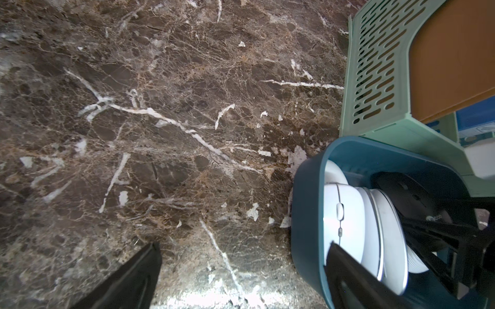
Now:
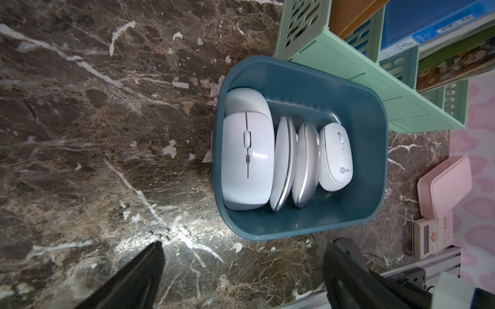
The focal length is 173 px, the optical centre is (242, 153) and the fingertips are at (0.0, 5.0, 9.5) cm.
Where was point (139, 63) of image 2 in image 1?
[235, 135]
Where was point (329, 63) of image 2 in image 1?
[405, 141]
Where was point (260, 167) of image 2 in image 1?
[351, 241]
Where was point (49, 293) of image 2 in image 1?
out of view
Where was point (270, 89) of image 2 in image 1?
[350, 162]
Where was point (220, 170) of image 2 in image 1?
[322, 243]
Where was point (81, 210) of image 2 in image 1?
[175, 269]
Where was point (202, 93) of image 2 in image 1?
[281, 161]
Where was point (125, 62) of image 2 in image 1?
[225, 135]
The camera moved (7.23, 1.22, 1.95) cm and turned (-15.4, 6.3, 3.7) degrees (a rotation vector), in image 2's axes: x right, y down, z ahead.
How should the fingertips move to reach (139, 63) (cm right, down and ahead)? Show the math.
Match in image 1: (235, 135)
Lens distortion: small
Without the rotation = (235, 135) rotated by (15.4, -6.3, -3.7) degrees = (212, 86)
Shift in x = 212 − 139 = 73 px
Pixels from centre = 212 − 242 = -30 px
Depth = (focal length × move right − pixels from centre × move ahead) / shift = (173 × 7.23 − (-30) × 1.95) / 73 = (1250.79 − (-58.5)) / 73 = 1309.29 / 73 = 17.9 cm
Right of the camera ≈ -10.6 cm
Down from the camera ≈ -8.7 cm
Offset = (right, down, depth) − fingertips = (-10.6, -8.7, 17.9) − (0.0, 5.0, 9.5) = (-10.6, -13.7, 8.4) cm
Would closing now pinch that exact spot? no
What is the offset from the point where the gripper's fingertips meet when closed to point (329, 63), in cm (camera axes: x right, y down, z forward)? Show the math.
Match in image 1: (405, 141)
Lens distortion: small
Without the rotation = (405, 141) rotated by (15.4, -6.3, -3.7) degrees = (378, 86)
Shift in x = 378 − 329 = 49 px
Pixels from centre = 378 − 242 = 136 px
Depth = (focal length × move right − pixels from centre × move ahead) / shift = (173 × 7.23 − 136 × 1.95) / 49 = (1250.79 − 265.2) / 49 = 985.59 / 49 = 20.1 cm
Right of the camera ≈ 10.2 cm
Down from the camera ≈ -9.8 cm
Offset = (right, down, depth) − fingertips = (10.2, -9.8, 20.1) − (0.0, 5.0, 9.5) = (10.2, -14.8, 10.6) cm
Would closing now pinch that exact spot? no
